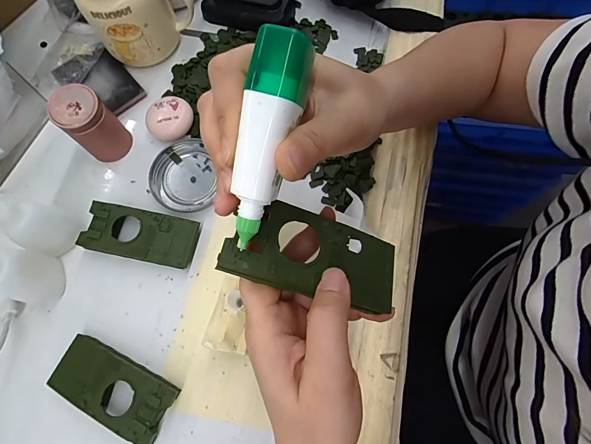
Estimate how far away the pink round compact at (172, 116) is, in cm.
36.5
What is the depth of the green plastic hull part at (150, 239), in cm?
32.6
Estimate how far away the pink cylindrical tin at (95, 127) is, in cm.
33.4
